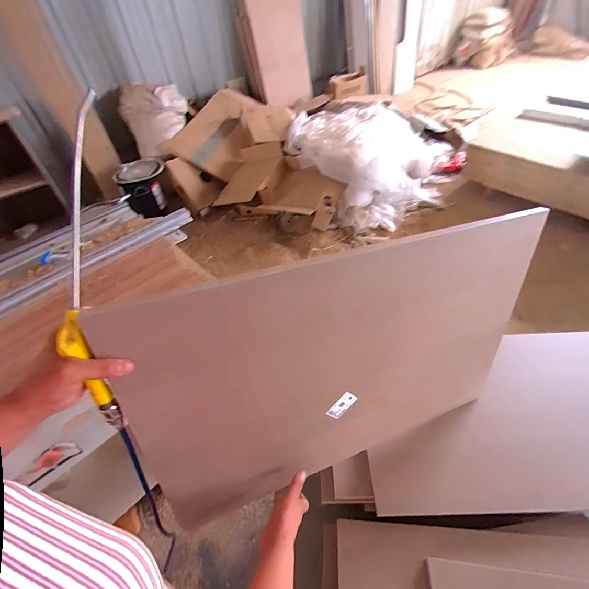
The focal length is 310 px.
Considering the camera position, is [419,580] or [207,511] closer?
[207,511]

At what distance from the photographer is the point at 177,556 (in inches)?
46.42

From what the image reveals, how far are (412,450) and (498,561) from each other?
256 millimetres

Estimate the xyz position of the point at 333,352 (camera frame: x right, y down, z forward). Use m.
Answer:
(0.073, 0.109, 0.579)

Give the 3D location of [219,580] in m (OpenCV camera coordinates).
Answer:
(-0.273, 1.049, 1.130)

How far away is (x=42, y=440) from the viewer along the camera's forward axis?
2.563 feet

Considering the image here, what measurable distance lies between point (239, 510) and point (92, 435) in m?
0.758

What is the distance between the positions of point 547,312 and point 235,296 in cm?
212.8

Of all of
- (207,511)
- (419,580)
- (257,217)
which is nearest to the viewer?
(207,511)

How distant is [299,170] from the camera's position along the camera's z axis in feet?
8.579

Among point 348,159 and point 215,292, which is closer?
point 215,292

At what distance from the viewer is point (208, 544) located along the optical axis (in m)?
1.210

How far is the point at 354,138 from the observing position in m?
2.471

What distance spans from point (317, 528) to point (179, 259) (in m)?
0.906

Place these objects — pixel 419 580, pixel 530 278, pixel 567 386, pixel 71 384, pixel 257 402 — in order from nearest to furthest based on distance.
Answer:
pixel 71 384 → pixel 257 402 → pixel 419 580 → pixel 567 386 → pixel 530 278

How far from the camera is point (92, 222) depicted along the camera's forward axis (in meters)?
1.331

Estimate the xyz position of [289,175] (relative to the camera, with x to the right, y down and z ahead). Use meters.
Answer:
(-0.042, -1.016, 2.629)

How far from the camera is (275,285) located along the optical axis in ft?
1.424

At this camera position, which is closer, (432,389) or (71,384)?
(71,384)

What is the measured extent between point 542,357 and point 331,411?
2.758ft

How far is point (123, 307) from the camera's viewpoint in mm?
360

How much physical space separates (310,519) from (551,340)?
95.0 cm

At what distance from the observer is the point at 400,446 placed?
79.6cm
